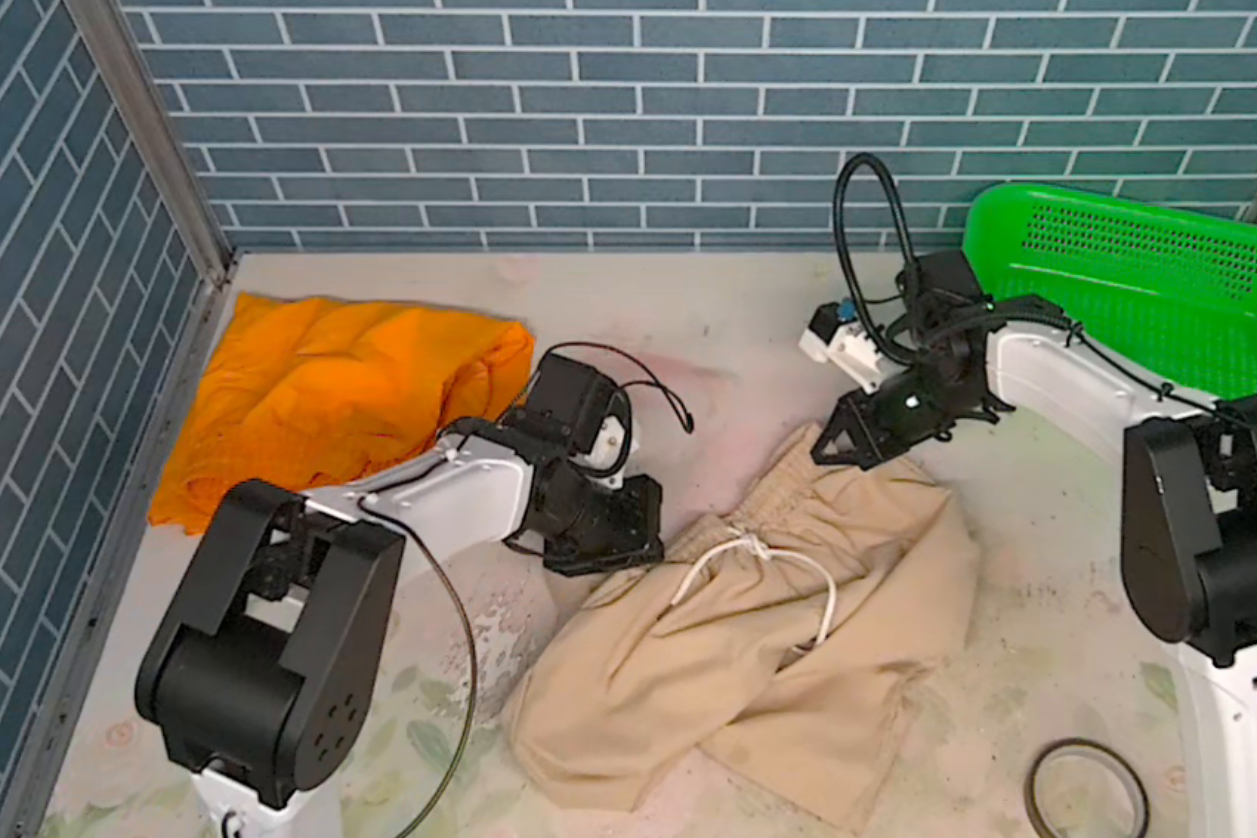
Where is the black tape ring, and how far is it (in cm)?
(1038, 831), 83.7 cm
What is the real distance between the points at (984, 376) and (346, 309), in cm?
68.3
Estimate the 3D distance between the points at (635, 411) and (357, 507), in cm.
39.8
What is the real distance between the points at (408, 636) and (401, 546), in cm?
45.3
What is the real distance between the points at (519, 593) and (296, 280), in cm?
50.2
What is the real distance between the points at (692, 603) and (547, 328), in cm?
39.3
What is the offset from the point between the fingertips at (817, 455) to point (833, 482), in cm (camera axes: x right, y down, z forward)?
1.3, 2.3, -1.8
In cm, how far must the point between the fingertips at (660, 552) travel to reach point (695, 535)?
3.5
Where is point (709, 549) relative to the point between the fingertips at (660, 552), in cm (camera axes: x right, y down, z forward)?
4.3, -0.8, -2.8
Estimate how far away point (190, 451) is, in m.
1.04
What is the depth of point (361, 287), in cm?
123.3
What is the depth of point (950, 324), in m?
0.80
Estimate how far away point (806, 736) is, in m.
0.88
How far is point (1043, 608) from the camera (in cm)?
96.8
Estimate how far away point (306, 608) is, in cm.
51.1
